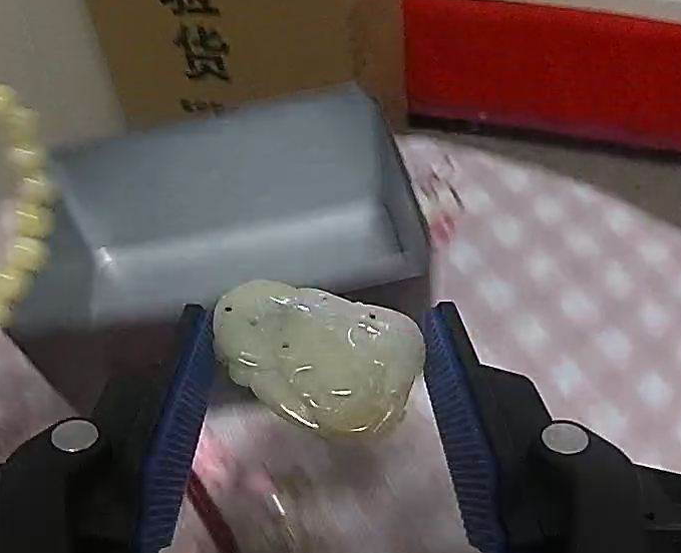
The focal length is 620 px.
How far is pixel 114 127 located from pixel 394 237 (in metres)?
0.965

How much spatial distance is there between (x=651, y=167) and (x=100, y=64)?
45.48 inches

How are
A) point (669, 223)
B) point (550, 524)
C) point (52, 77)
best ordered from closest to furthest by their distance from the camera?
1. point (550, 524)
2. point (52, 77)
3. point (669, 223)

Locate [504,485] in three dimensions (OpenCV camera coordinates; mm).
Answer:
(21, 28, 77)

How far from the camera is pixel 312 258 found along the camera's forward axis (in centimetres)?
27.8

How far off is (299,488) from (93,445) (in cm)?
14.6

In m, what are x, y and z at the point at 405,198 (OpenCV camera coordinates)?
(0.023, -0.027, 0.212)

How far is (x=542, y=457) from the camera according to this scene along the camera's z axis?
7.9 cm

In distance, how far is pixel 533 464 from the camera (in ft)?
0.261

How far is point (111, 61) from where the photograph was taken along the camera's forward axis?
0.985m

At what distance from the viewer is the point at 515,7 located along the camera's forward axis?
105.6 cm

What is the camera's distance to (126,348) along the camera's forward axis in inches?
7.63

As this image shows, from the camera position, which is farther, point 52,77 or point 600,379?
point 52,77

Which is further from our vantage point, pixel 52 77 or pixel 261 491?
pixel 52 77

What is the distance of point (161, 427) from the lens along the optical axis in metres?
0.087

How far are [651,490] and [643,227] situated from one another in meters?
0.220

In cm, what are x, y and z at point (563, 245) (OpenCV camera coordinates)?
(9.9, -1.1, 26.5)

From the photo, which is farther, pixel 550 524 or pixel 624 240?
pixel 624 240

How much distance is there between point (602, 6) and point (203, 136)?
1.045 m

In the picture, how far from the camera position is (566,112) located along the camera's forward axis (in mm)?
1185

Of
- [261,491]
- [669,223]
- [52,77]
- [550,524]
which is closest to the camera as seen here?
[550,524]

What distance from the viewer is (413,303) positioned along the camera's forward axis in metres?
0.199

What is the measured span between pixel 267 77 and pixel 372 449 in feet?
2.580
